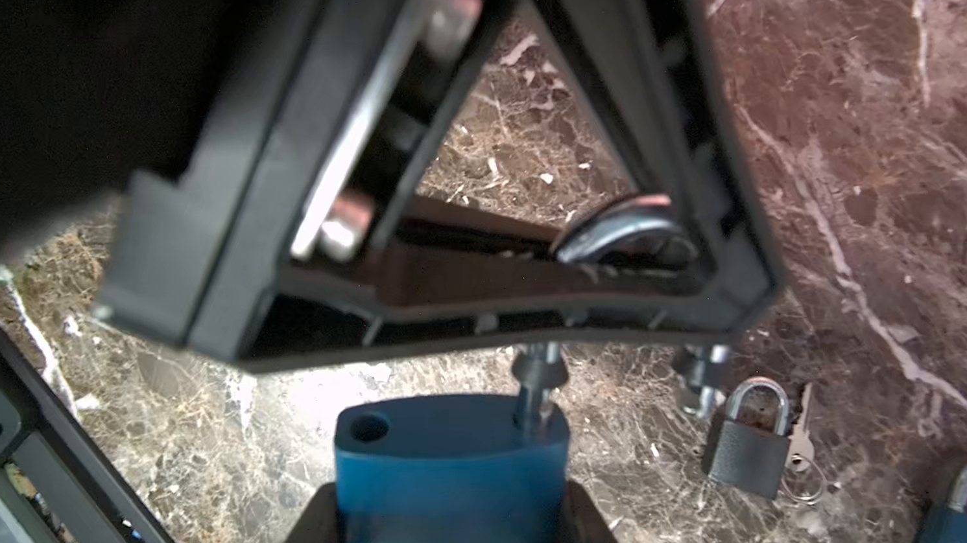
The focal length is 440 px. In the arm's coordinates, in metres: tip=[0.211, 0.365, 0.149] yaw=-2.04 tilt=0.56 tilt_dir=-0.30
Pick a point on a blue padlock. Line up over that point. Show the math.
Blue padlock: at (451, 482)
Going straight down, the gripper lands at: (438, 501)
Offset right in the picture ~ 0.004 m
Offset up in the picture ~ 0.011 m
Picture right, in the arm's axes = (cos(yaw), sin(yaw)) = (cos(-2.04), sin(-2.04)) = (-0.452, -0.892)
Picture up, in the arm's axes = (-sin(yaw), cos(yaw)) = (0.892, -0.452)
Move = offset right * picture right + offset up * picture up = 0.004 * (-0.452, -0.892) + 0.011 * (0.892, -0.452) = (0.008, -0.009) m
New position = tip + move = (0.211, 0.365) + (0.008, -0.009) = (0.219, 0.356) m
Distance to move = sqrt(0.008**2 + (-0.009)**2) = 0.012 m
Lined up already (within 0.02 m)? 0.012 < 0.02, so yes
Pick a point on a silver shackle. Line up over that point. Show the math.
Silver shackle: at (757, 381)
Going straight down, the gripper lands at: (438, 501)
Offset right in the picture ~ 0.140 m
Offset up in the picture ~ 0.001 m
Picture right, in the arm's axes = (cos(yaw), sin(yaw)) = (cos(-2.04), sin(-2.04)) = (-0.452, -0.892)
Picture up, in the arm's axes = (-sin(yaw), cos(yaw)) = (0.892, -0.452)
Move = offset right * picture right + offset up * picture up = 0.140 * (-0.452, -0.892) + 0.001 * (0.892, -0.452) = (-0.062, -0.125) m
New position = tip + move = (0.211, 0.365) + (-0.062, -0.125) = (0.149, 0.240) m
Distance to move = sqrt((-0.062)**2 + (-0.125)**2) = 0.140 m
Lined up already (within 0.02 m)? 0.140 >= 0.02, so no
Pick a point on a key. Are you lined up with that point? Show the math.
Key: at (801, 452)
Going straight down, the gripper lands at: (438, 501)
Offset right in the picture ~ 0.163 m
Offset up in the picture ~ -0.032 m (as if seen from straight overhead; perspective puts the point's pixel above the landing spot)
Picture right, in the arm's axes = (cos(yaw), sin(yaw)) = (cos(-2.04), sin(-2.04)) = (-0.452, -0.892)
Picture up, in the arm's axes = (-sin(yaw), cos(yaw)) = (0.892, -0.452)
Move = offset right * picture right + offset up * picture up = 0.163 * (-0.452, -0.892) + (-0.032) * (0.892, -0.452) = (-0.102, -0.131) m
New position = tip + move = (0.211, 0.365) + (-0.102, -0.131) = (0.109, 0.234) m
Distance to move = sqrt((-0.102)**2 + (-0.131)**2) = 0.166 m
Lined up (within 0.02 m)? 0.166 >= 0.02, so no
